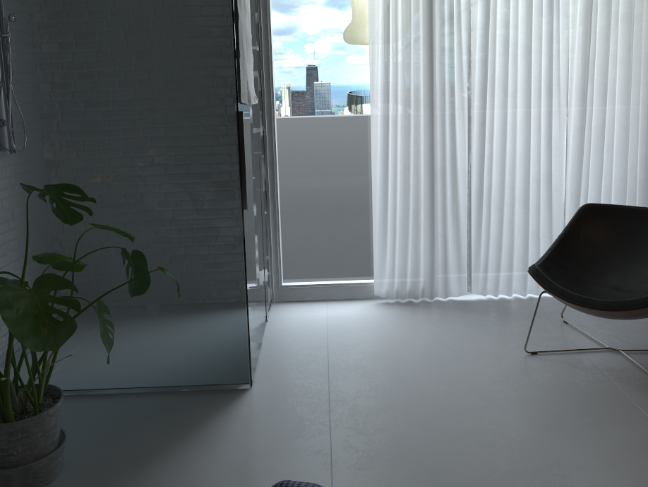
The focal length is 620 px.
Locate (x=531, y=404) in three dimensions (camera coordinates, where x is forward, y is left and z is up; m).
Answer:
(2.72, -0.88, -0.68)

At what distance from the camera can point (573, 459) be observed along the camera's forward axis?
232cm

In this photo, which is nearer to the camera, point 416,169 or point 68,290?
point 68,290

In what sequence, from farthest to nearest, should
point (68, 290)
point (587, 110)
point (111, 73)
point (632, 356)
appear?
1. point (587, 110)
2. point (632, 356)
3. point (68, 290)
4. point (111, 73)

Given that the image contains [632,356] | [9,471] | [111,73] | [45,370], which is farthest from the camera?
[632,356]

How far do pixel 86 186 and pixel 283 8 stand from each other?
1.75 m

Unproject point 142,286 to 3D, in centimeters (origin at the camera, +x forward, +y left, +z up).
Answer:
(250, 71, -17)

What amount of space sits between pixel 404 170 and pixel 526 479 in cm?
207

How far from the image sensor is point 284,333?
360 centimetres

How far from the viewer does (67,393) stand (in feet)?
9.72

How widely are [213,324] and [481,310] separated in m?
1.75

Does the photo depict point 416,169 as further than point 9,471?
Yes

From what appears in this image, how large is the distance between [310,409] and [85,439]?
0.91 m

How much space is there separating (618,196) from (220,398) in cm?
274

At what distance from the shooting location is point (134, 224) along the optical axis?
9.12 feet

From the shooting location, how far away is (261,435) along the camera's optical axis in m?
2.57

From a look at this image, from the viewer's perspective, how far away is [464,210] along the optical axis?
12.9 ft

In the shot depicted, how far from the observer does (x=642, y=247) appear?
3.29 m

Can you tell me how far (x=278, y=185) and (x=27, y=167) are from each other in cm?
163

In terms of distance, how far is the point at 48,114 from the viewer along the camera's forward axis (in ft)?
8.75

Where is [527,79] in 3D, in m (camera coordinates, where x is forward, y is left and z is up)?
(3.70, -1.24, 1.00)

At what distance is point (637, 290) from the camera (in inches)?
124

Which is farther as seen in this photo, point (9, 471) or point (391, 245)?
point (391, 245)
